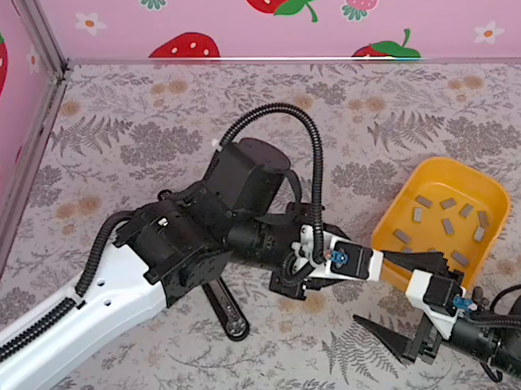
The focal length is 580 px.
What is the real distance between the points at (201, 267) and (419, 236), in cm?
54.8
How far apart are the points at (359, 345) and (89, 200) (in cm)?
52.5
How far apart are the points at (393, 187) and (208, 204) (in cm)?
55.3
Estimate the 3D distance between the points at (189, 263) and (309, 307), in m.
0.44
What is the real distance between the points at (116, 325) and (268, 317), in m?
0.45
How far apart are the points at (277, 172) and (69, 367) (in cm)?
23.8
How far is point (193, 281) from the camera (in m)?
0.52
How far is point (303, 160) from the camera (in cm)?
108.1
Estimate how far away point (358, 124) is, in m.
1.14
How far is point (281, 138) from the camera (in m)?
1.11
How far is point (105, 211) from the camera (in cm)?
101.5
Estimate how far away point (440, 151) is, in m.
1.10
